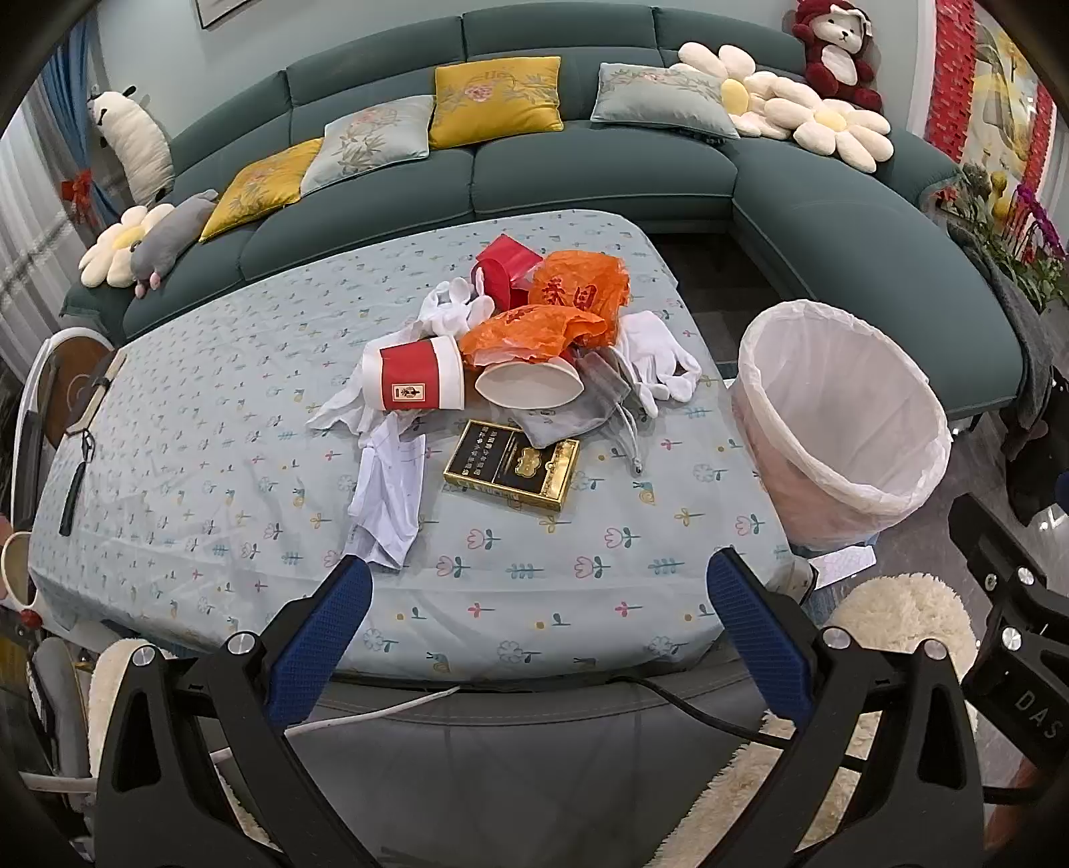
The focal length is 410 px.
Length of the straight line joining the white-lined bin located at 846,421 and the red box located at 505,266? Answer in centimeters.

I get 45.7 cm.

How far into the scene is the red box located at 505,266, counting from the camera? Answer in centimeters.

Somewhere near 41.3 cm.

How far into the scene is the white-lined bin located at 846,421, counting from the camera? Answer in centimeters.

41.5 cm.

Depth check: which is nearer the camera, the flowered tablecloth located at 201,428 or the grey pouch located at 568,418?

The closer one is the grey pouch.

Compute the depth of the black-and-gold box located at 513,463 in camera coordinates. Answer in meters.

Estimated at 0.305 m.

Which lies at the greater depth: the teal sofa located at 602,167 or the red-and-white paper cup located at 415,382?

The teal sofa is further.

